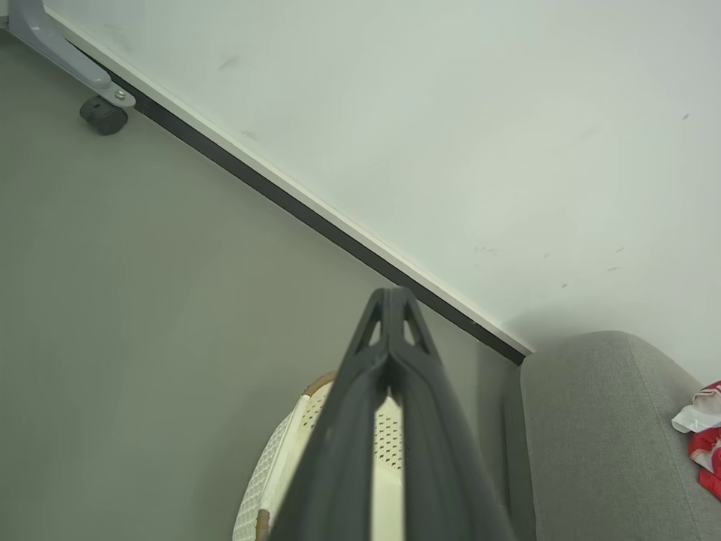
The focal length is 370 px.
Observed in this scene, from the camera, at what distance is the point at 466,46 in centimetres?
52.0

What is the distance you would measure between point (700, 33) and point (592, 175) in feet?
0.738

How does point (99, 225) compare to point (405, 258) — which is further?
point (405, 258)

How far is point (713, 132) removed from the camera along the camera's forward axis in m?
0.503

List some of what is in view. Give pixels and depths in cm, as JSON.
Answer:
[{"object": "seat", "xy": [595, 444], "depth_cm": 52.3}]

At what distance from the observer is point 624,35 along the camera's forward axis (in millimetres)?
466

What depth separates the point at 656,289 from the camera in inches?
27.10

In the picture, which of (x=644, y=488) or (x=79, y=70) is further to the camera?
(x=79, y=70)

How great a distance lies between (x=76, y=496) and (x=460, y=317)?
719 mm

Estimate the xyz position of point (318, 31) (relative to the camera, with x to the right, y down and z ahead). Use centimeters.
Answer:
(-6.2, -35.3, 55.1)

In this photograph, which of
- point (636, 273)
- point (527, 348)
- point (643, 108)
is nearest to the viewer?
point (643, 108)

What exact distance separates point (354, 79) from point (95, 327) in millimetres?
504

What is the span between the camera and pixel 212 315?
55.4 centimetres

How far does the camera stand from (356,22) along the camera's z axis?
53.4 cm

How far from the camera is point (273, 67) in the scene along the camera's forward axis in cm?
59.5

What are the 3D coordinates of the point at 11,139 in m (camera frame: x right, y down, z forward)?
(-0.493, -0.186, 0.528)

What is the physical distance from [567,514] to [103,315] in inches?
27.91

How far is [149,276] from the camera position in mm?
534
